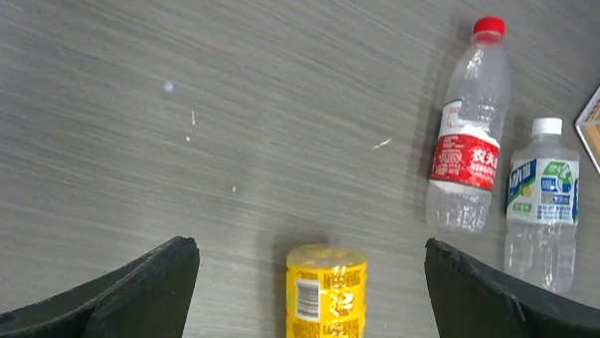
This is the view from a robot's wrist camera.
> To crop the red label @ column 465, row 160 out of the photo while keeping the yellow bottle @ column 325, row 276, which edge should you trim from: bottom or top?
Top
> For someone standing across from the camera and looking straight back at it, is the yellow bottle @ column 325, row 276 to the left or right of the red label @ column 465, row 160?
Right
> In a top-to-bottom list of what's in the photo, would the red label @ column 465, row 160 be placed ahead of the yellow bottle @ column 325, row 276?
Yes
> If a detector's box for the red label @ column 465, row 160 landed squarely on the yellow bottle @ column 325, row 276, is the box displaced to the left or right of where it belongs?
Left
